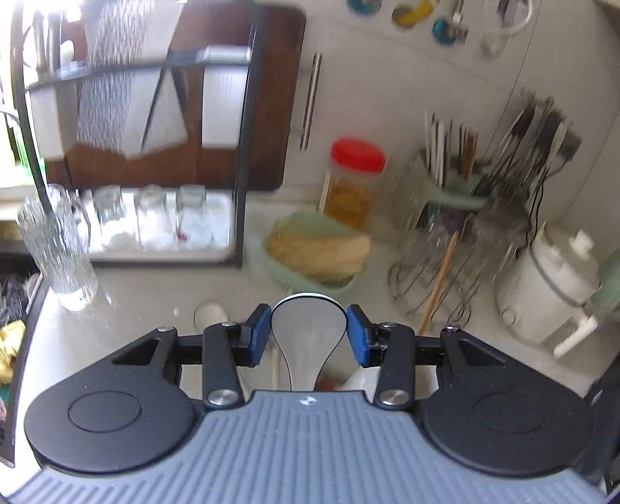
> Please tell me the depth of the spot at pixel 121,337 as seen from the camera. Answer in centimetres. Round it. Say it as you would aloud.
thirty centimetres
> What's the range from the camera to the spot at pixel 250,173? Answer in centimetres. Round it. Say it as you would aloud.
forty-three centimetres
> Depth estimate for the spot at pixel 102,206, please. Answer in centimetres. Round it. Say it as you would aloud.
thirty-six centimetres
